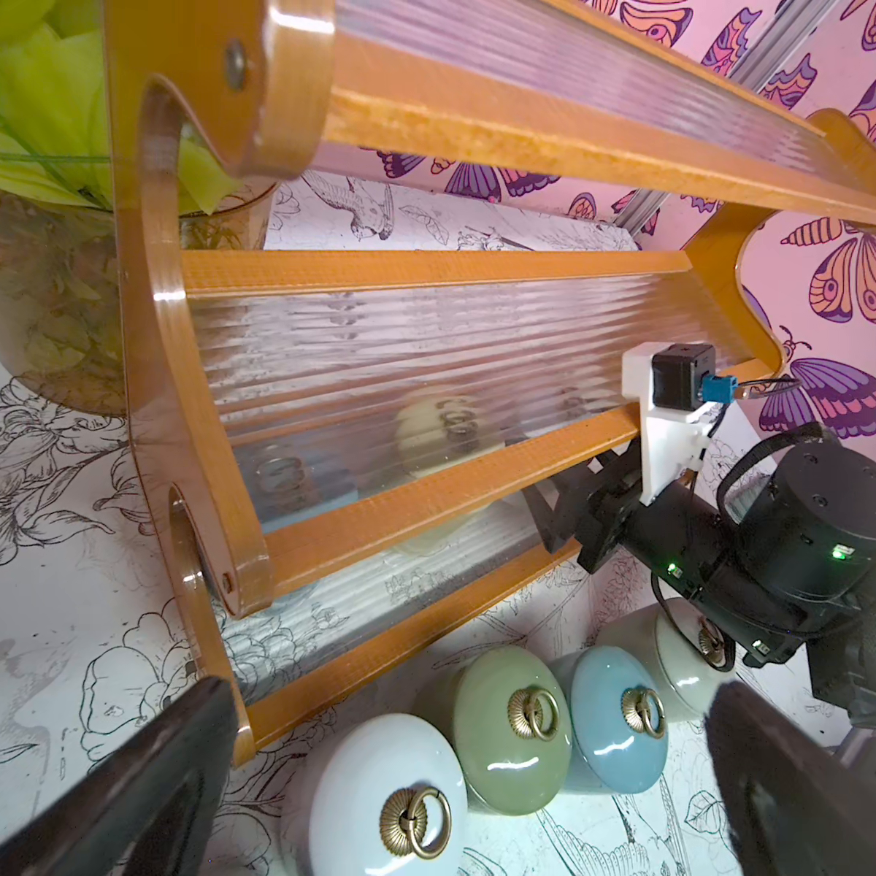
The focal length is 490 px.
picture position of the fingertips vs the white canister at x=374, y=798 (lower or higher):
higher
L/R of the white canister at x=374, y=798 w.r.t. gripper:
left
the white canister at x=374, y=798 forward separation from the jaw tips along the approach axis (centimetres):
6.2
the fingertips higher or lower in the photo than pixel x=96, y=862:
higher
